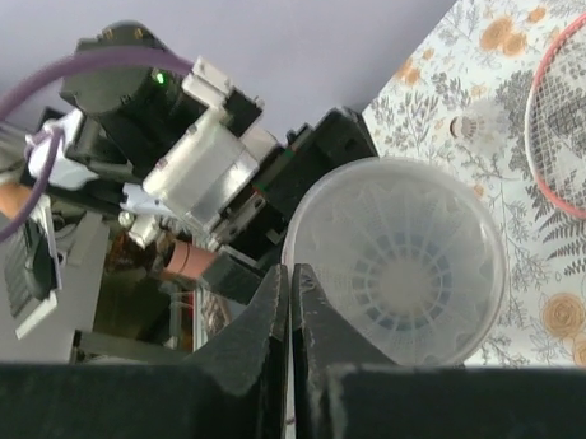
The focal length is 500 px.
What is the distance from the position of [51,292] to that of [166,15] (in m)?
0.448

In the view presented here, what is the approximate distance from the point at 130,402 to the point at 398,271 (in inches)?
5.50

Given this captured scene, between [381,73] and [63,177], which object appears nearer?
[63,177]

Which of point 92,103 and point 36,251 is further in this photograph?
point 36,251

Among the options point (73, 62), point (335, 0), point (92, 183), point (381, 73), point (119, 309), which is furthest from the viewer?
point (119, 309)

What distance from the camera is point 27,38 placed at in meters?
0.730

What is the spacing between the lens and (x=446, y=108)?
2.136 ft

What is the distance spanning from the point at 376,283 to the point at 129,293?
10.092 feet

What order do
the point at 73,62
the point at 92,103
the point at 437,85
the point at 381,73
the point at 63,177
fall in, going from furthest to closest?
the point at 381,73 > the point at 437,85 > the point at 63,177 > the point at 92,103 > the point at 73,62

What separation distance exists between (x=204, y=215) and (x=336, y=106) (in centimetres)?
70.6

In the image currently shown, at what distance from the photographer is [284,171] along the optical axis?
0.259 m

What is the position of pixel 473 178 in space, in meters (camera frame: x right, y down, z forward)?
(0.209, -0.047, 0.575)

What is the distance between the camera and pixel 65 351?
2287 millimetres

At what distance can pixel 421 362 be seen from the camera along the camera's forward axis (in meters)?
0.154

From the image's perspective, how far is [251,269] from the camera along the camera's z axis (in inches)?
10.54

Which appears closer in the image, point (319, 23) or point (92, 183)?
point (92, 183)

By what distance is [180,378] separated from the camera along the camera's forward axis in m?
0.034

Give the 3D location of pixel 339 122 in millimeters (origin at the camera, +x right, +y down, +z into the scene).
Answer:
(24, -50, 255)

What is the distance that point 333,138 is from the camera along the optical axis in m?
0.255

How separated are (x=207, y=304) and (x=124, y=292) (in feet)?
6.925

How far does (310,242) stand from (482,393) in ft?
0.420

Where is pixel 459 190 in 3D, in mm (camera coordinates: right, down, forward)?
(54, -10, 161)

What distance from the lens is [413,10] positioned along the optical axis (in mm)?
755
